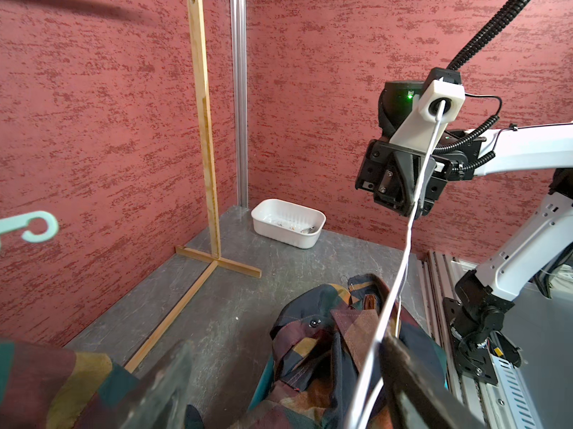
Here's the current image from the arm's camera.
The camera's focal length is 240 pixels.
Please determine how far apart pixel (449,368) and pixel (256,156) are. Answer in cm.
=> 81.3
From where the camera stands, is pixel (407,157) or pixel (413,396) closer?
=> pixel (413,396)
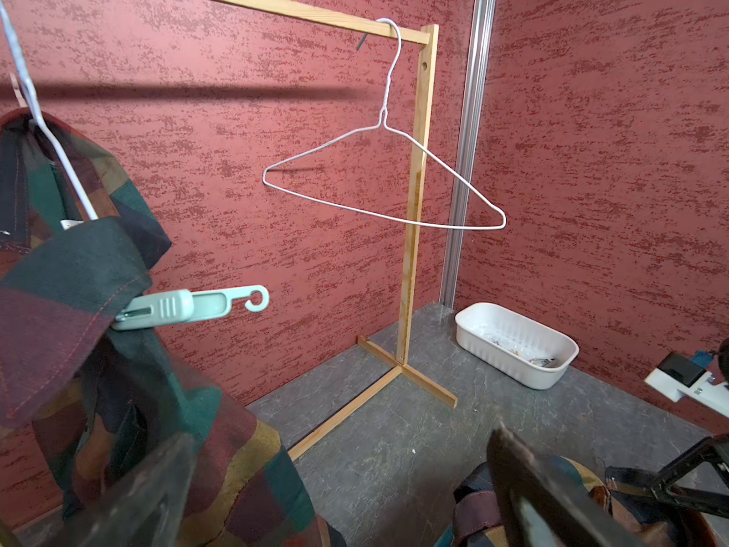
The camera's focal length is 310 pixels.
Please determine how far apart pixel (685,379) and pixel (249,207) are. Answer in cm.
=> 60.3
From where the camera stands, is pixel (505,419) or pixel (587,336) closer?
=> pixel (505,419)
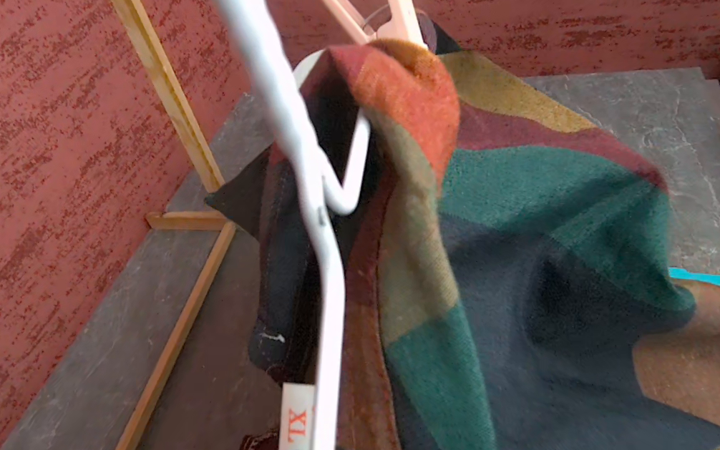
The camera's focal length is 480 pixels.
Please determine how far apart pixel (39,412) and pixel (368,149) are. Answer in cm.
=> 56.4
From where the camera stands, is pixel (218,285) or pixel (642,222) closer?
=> pixel (642,222)
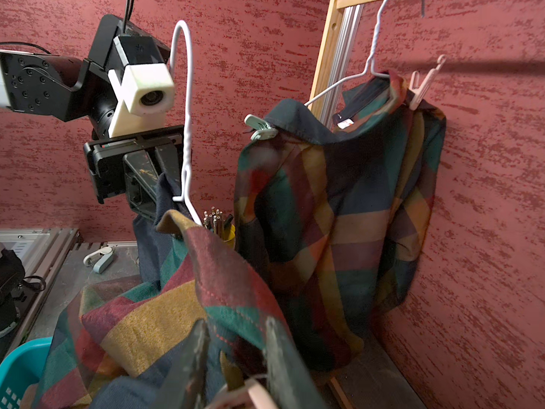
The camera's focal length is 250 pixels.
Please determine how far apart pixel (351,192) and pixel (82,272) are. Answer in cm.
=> 63.8
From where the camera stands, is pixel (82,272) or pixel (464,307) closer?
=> pixel (464,307)
